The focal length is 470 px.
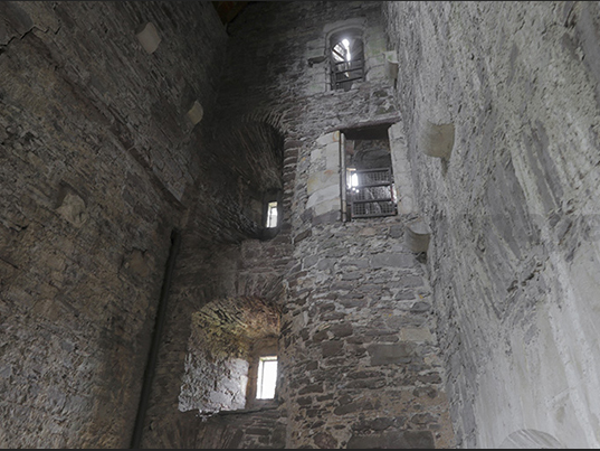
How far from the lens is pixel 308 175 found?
18.5 feet

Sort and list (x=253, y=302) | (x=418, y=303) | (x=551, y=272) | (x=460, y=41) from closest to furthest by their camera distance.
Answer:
(x=551, y=272), (x=460, y=41), (x=418, y=303), (x=253, y=302)

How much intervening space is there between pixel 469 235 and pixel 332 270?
2.01 m

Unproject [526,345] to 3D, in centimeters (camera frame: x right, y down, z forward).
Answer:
(99, 52, 208)

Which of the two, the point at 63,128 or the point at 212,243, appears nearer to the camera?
the point at 63,128

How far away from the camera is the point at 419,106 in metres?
4.24

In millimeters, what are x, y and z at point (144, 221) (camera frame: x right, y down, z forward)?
(-1758, -51, 5347)

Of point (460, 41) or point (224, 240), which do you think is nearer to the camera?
point (460, 41)

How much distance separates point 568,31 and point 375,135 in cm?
447

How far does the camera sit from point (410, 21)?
433cm

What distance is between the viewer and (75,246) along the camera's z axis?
4339 millimetres

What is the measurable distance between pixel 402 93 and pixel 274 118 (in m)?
1.88

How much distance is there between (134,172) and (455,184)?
3.60 meters

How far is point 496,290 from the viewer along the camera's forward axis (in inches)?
96.1

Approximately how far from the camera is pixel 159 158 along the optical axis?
221 inches

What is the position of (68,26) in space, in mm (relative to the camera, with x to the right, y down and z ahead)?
(-2245, -1930, 4575)

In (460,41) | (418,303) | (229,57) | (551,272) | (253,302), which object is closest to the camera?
(551,272)

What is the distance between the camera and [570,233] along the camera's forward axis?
1.64 meters

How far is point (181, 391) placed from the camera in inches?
195

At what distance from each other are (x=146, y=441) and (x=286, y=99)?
4573 millimetres

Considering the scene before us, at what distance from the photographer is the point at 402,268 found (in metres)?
4.54

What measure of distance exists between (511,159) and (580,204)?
0.56 meters

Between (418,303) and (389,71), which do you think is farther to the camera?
(389,71)
